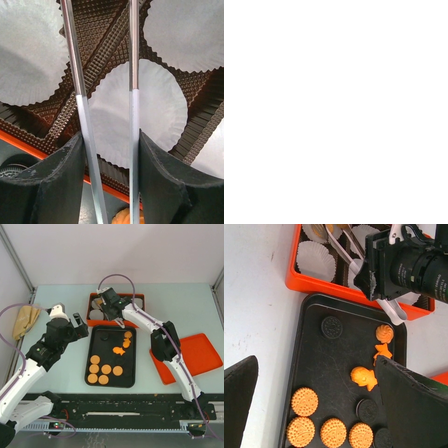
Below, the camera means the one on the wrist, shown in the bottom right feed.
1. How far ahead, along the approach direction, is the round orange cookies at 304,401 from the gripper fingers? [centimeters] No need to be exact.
5
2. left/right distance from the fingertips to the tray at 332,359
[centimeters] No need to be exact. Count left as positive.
-3
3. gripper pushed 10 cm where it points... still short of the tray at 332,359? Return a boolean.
True
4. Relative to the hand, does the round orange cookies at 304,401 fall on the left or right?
left
